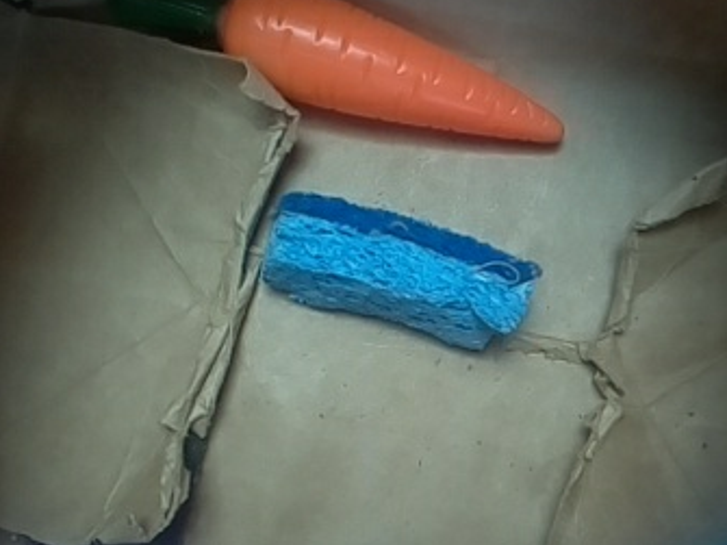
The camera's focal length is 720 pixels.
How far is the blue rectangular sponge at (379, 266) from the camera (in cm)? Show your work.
Real size: about 6.6 cm
Opposite edges: (270, 237), (526, 307)
Size in the image = sqrt((526 - 270)^2 + (307 - 237)^2) = 265 px
Depth = focal length * real size / size in the image = 720 * 6.6 / 265 = 17.9 cm
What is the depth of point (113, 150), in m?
0.206
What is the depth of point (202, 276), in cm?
20.4
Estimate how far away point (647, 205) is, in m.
0.197
